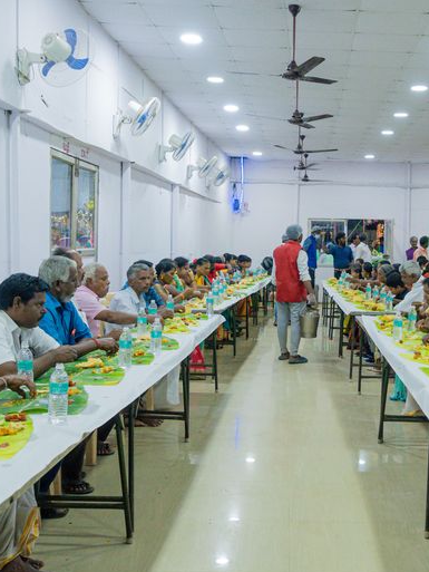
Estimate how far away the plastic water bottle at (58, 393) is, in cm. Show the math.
Edges: (59, 363), (57, 423)
Real size ≈ 23.0 cm
Size in the image = √((59 − 57)² + (423 − 363)²) = 60 px
Focal length ≈ 660 px
Distance = focal length × real size / size in the image = 660 × 23.0 / 60 = 253.0 cm
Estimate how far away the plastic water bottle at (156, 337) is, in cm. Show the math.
Edges: (157, 316), (155, 354)
Real size ≈ 24.6 cm
Size in the image = √((157 − 155)² + (354 − 316)²) = 38 px
Distance = focal length × real size / size in the image = 660 × 24.6 / 38 = 427.3 cm
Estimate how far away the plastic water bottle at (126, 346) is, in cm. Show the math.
Edges: (126, 328), (125, 369)
Real size ≈ 22.8 cm
Size in the image = √((126 − 125)² + (369 − 328)²) = 41 px
Distance = focal length × real size / size in the image = 660 × 22.8 / 41 = 367.0 cm
